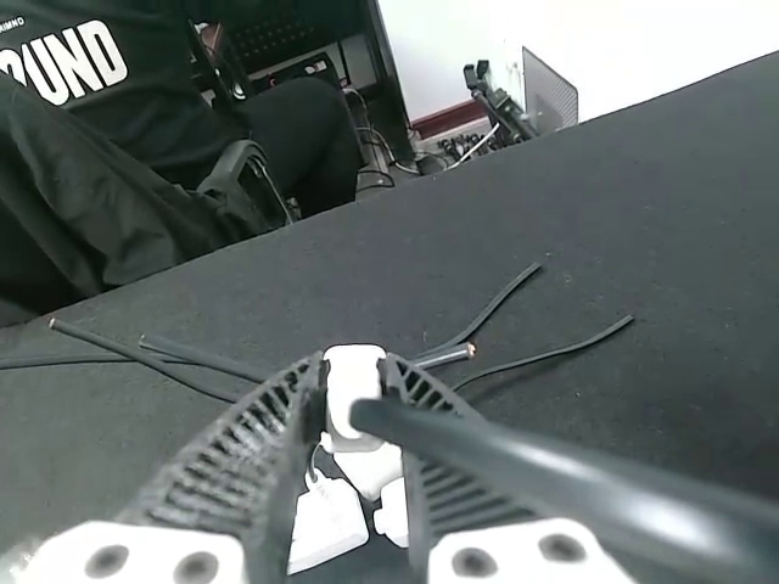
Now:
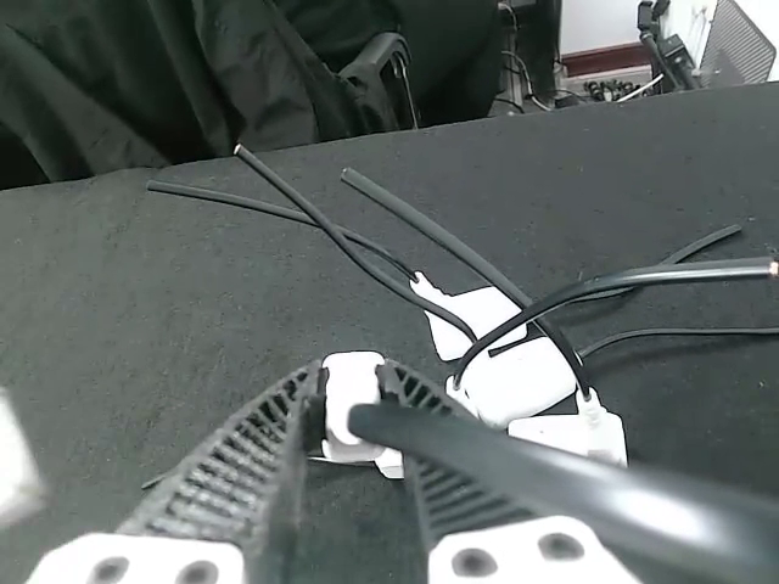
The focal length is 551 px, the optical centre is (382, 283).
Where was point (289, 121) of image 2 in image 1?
[150, 248]
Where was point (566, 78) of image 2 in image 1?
[421, 141]
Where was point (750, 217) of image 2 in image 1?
[545, 253]
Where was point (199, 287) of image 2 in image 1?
[78, 437]
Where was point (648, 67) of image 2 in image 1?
[486, 118]
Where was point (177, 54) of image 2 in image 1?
[23, 212]
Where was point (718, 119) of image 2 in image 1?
[508, 176]
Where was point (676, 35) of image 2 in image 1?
[500, 89]
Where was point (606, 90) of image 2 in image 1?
[457, 144]
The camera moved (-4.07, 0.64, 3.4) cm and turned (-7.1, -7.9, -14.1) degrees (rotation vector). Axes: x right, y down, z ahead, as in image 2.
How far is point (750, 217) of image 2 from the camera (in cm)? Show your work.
Same point in image 1: (545, 253)
Lens distortion: small
Corrected for the turn = (545, 253) rotated by (7.1, 7.9, 14.1) degrees = (645, 234)
Disparity in x = 645 − 750 = -105 px
Pixels from centre = 645 − 382 = 263 px
Depth = (focal length × move right − pixels from centre × move ahead) / disparity = (551 × (-4.07) − 263 × 3.4) / (-105) = (-2242.57 − 894.2) / (-105) = -3136.77 / (-105) = 29.9 cm
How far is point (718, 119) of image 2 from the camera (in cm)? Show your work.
Same point in image 1: (508, 176)
Lens distortion: small
Corrected for the turn = (508, 176) rotated by (7.1, 7.9, 14.1) degrees = (629, 144)
Disparity in x = 629 − 718 = -89 px
Pixels from centre = 629 − 382 = 247 px
Depth = (focal length × move right − pixels from centre × move ahead) / disparity = (551 × (-4.07) − 247 × 3.4) / (-89) = (-2242.57 − 839.8) / (-89) = -3082.37 / (-89) = 34.6 cm
